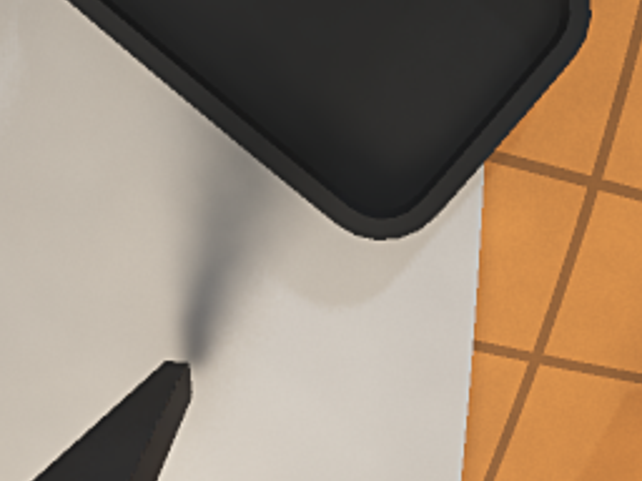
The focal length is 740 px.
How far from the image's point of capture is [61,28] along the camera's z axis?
0.484 feet

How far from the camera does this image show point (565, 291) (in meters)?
0.158

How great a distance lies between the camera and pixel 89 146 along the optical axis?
15.5 centimetres

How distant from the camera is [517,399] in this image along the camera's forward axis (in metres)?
0.167
